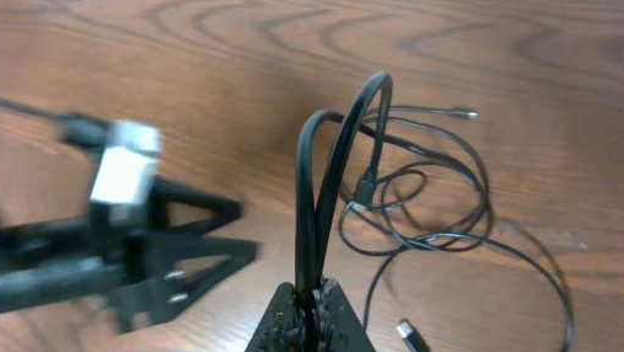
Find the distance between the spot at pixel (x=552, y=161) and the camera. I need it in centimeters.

43.8

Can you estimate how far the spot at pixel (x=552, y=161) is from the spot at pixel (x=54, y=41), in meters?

0.757

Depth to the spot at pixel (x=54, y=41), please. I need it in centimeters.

65.3

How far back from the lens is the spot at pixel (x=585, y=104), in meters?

0.446

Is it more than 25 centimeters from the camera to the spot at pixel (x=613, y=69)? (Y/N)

Y

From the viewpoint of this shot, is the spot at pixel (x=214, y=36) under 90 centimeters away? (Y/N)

Y

